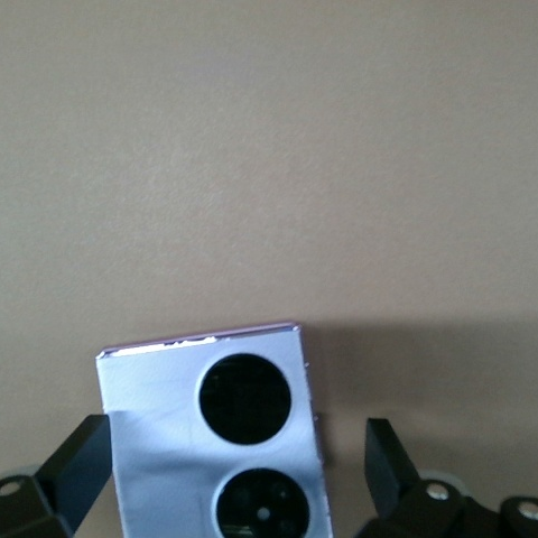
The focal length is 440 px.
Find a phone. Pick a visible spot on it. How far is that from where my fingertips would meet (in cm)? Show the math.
Where the fingertips would meet: at (242, 428), depth ≈ 16.4 cm
Phone: at (214, 436), depth ≈ 14.7 cm
Ahead = object depth - fingertip depth = 14.7 - 16.4 = -1.7 cm
Right of the fingertips ≈ -0.8 cm
Down from the fingertips ≈ -0.4 cm
Distance = √(ahead² + right² + down²) = √((-1.7)² + (-0.8)² + (-0.4)²) = 1.9 cm
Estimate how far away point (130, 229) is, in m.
0.172
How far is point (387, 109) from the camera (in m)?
0.166
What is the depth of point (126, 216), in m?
0.172
